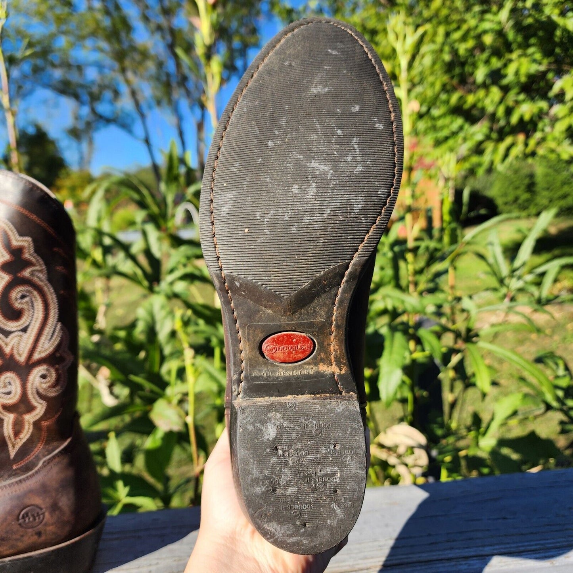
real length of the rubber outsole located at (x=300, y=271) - 295 mm
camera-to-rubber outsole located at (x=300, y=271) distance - 372 mm
